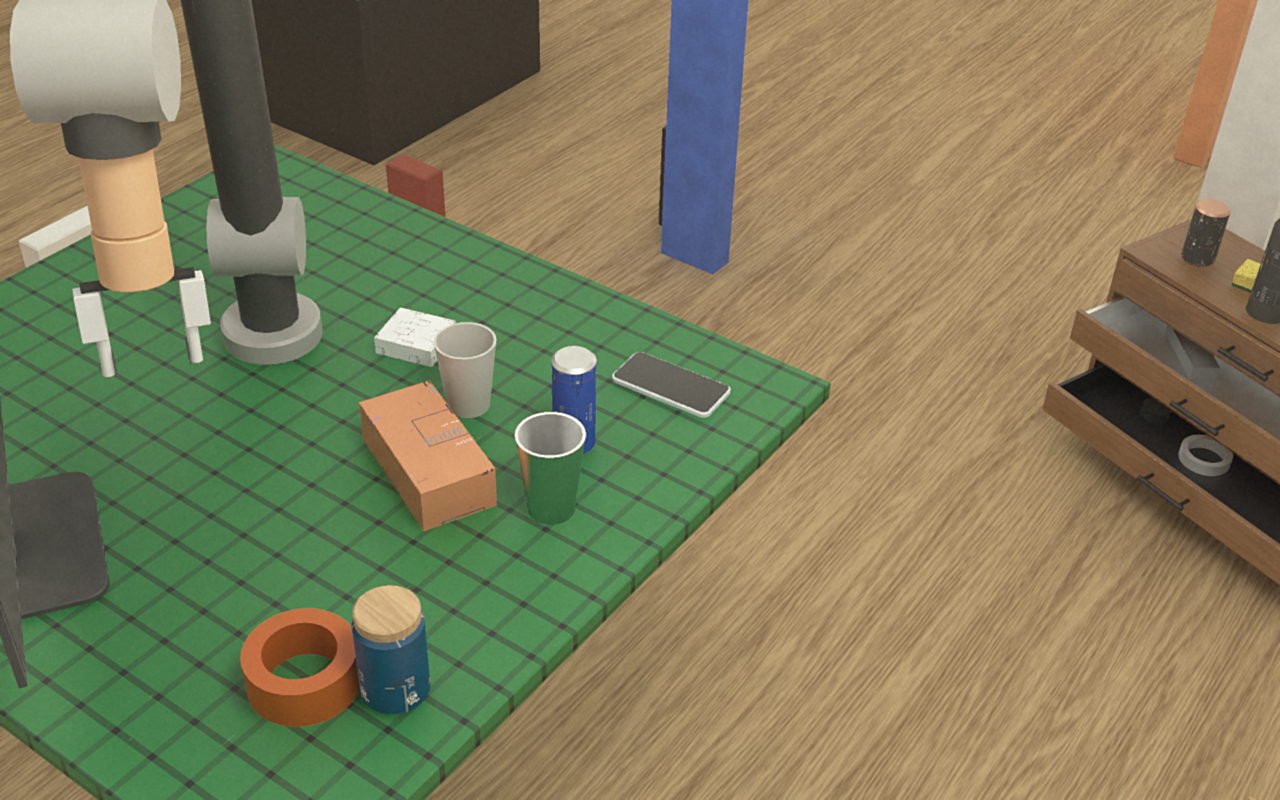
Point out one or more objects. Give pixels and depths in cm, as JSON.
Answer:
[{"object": "cup", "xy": [550, 473], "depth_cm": 166.5}, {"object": "jar", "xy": [391, 649], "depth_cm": 143.8}]

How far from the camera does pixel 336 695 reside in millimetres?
1486

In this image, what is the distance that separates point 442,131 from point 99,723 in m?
2.951

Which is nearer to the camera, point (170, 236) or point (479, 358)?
point (479, 358)

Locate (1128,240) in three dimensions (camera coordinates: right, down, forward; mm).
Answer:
(1268, -414, 3871)

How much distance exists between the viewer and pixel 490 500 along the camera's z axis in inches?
68.45

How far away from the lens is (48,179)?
3968 mm

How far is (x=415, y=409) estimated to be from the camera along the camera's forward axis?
1.791 m

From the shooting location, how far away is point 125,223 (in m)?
1.242

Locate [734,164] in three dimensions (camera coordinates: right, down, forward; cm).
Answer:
(22.5, -56.1, 355.4)

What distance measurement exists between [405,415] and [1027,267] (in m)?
2.368

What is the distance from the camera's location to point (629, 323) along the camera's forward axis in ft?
6.702

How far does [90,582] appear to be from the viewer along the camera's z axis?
1.622 meters

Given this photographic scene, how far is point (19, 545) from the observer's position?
1.663 meters

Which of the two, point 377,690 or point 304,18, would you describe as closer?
point 377,690

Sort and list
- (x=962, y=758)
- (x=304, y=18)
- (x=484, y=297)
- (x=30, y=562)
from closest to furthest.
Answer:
(x=30, y=562) → (x=484, y=297) → (x=962, y=758) → (x=304, y=18)

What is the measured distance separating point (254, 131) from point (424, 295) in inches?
15.60

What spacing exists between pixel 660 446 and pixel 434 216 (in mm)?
622
